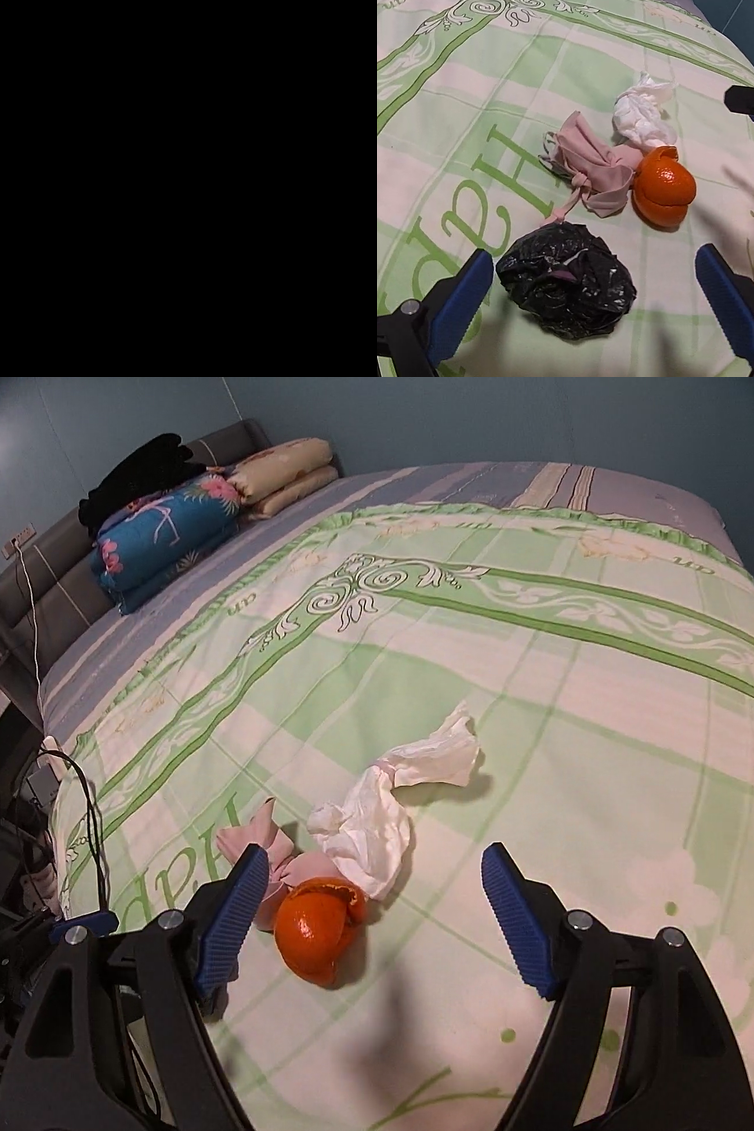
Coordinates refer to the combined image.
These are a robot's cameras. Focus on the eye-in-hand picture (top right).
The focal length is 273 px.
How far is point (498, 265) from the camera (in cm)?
14.3
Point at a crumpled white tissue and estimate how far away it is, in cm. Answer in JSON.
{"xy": [643, 116], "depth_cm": 24.6}
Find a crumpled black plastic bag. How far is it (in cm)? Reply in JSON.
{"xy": [567, 280], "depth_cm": 12.2}
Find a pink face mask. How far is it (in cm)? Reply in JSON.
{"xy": [594, 169], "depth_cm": 20.3}
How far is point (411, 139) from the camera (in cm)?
19.6
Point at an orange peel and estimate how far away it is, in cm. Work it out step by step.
Location: (664, 189)
Edge pixels: (646, 221), (678, 158)
Size in the image = √((678 - 646)² + (221 - 158)²) = 71 px
True size ≈ 5.5 cm
Depth = focal length × true size / size in the image = 273 × 5.5 / 71 = 21.1 cm
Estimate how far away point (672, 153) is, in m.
0.219
